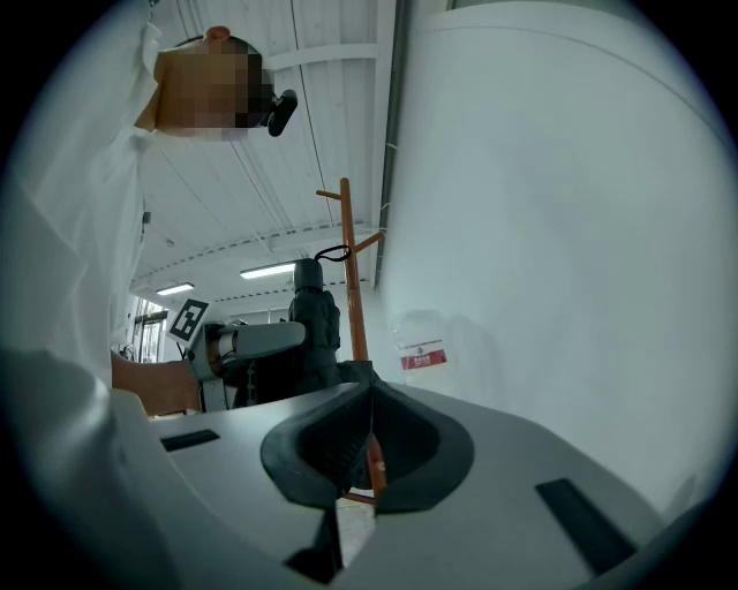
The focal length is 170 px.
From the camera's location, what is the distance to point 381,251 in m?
2.901

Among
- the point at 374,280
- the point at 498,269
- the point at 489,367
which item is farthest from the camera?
the point at 374,280

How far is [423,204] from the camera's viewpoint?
3.296 ft

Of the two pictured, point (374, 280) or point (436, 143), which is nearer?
point (436, 143)

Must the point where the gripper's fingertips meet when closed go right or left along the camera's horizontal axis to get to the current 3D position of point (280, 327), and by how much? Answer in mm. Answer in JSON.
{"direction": "left", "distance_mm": 89}

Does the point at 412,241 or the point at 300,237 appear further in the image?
the point at 300,237

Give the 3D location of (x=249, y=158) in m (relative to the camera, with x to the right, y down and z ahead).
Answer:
(-1.184, -1.328, 1.224)

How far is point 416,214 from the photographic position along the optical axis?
1148 mm

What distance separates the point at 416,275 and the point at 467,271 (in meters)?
0.671

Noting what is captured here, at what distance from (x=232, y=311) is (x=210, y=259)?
2.042 metres

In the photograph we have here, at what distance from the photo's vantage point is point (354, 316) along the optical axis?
37.8 cm

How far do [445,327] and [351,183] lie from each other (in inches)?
71.54

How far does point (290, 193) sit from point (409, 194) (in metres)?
1.395

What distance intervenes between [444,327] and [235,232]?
2813 millimetres

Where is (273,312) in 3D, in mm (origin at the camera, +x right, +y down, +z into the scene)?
(-2415, 442, 3962)

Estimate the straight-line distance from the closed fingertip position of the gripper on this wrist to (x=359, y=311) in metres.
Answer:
0.278

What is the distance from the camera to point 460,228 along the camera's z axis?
0.665 m

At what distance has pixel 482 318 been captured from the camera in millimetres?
587

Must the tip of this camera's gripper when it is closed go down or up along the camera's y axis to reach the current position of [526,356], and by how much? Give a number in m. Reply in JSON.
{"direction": "down", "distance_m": 0.121}

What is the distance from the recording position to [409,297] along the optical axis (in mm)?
1595

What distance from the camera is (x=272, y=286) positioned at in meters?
3.650

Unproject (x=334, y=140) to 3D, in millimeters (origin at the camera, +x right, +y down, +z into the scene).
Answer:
(-338, -1429, 1274)

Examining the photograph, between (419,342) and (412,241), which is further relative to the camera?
(412,241)

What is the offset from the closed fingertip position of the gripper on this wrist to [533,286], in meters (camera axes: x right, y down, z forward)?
(0.422, -0.075, 0.247)

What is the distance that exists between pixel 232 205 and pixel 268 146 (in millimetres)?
913

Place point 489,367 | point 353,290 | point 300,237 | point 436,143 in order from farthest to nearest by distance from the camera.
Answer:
point 300,237
point 436,143
point 489,367
point 353,290

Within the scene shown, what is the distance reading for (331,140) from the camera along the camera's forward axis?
1.268 metres
